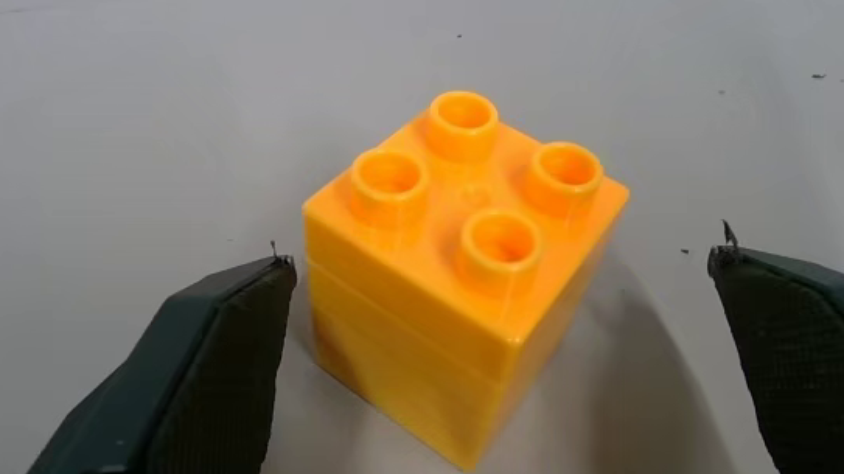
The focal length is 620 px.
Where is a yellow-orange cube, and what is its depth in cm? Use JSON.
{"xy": [462, 271], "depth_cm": 7.5}
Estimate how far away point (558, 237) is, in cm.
8.3
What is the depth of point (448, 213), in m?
0.083
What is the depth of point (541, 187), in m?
0.083
